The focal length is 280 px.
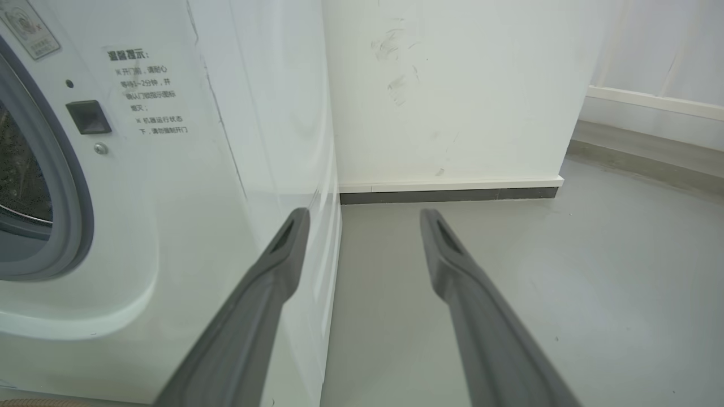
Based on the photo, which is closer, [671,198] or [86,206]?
[86,206]

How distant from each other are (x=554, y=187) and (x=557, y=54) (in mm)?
393

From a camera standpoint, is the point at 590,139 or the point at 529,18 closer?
the point at 529,18

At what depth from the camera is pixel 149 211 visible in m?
0.200

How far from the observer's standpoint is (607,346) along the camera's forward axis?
0.499 m

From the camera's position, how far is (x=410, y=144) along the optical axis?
81.3 cm

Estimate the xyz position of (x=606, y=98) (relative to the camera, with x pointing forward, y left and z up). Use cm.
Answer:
(114.1, -104.8, 43.6)

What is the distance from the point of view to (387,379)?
476 mm

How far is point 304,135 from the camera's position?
0.376 metres

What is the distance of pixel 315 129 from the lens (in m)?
0.462

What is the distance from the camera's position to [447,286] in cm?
8.6

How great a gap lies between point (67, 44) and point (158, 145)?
7.8 centimetres

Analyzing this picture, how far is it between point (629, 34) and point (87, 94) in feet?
5.183

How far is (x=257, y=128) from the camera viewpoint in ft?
0.703

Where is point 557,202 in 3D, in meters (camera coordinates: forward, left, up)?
(0.876, -0.629, -0.005)

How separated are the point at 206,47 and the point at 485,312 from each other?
0.177m

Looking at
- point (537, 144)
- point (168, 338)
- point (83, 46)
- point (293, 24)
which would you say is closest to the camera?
point (83, 46)

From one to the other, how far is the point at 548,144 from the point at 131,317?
38.08 inches

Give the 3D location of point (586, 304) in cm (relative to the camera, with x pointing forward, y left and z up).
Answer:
(57.6, -48.4, -22.1)

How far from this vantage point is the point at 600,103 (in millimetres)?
1188

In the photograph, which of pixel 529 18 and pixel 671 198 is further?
pixel 671 198

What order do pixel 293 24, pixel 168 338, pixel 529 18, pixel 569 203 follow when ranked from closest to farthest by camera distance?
1. pixel 168 338
2. pixel 293 24
3. pixel 529 18
4. pixel 569 203

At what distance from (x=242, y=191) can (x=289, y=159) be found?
12.1cm
